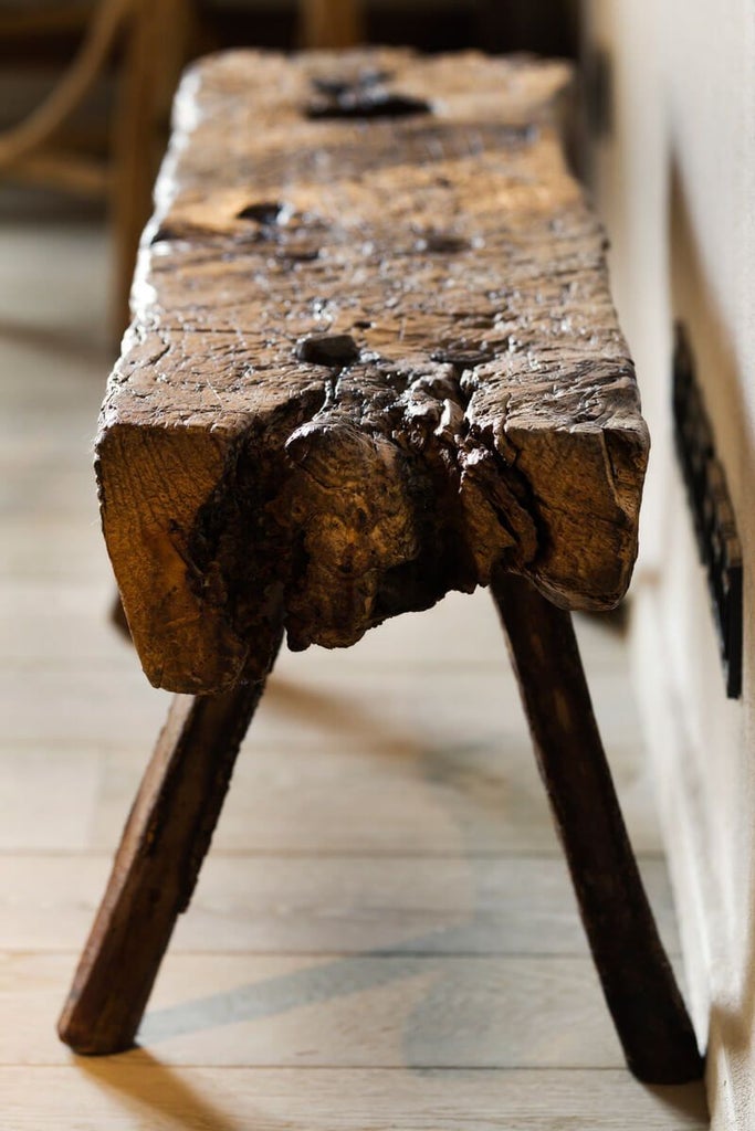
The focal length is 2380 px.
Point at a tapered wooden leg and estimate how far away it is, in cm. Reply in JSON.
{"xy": [597, 841], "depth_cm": 138.1}
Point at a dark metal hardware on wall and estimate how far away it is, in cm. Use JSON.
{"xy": [708, 508], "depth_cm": 143.8}
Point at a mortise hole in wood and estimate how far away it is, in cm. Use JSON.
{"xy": [367, 104], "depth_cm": 180.6}
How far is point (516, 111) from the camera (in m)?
1.770
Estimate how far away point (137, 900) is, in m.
1.409
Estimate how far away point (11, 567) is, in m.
2.049
